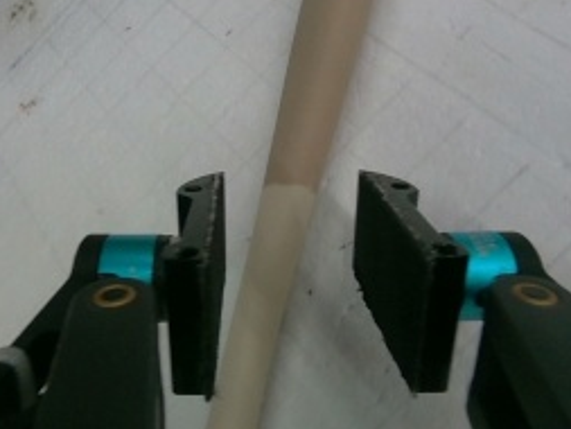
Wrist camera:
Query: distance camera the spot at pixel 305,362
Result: About 13.2 cm.
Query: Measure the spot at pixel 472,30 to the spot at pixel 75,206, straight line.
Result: About 14.2 cm.
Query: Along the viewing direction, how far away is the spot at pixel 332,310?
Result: About 13.4 cm.
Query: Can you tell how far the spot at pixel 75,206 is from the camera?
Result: About 17.3 cm.
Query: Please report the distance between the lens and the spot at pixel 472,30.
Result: About 14.2 cm.
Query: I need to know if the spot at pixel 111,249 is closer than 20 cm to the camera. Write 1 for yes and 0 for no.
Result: 1
